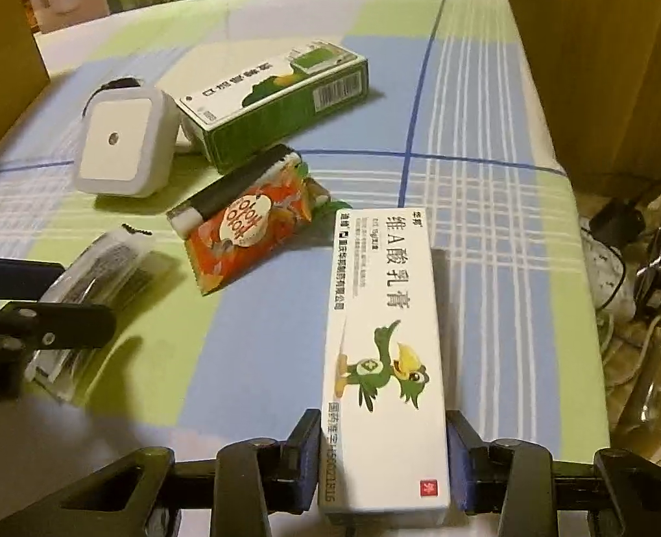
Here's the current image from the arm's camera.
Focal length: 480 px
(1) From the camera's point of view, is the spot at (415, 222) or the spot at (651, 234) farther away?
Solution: spot at (651, 234)
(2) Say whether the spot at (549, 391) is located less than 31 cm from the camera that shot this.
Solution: Yes.
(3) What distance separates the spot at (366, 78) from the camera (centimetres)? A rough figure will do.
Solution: 31
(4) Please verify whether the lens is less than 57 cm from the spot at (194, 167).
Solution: Yes.
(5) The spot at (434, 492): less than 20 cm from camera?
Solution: Yes.
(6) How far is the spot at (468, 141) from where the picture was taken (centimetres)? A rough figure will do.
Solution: 28
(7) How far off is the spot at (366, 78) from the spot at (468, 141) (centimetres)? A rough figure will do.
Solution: 8
